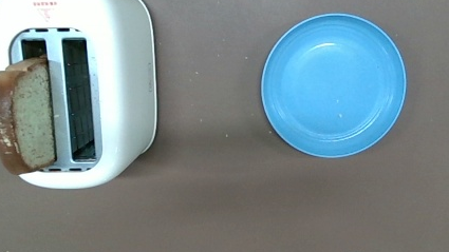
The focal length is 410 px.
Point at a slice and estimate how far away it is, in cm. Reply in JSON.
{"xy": [22, 128], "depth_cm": 37.0}
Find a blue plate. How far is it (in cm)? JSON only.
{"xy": [335, 78], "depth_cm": 57.3}
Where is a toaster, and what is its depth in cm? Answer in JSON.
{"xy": [91, 27], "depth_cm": 40.9}
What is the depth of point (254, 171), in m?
0.601
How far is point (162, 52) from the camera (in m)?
0.572
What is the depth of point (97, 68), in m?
0.415
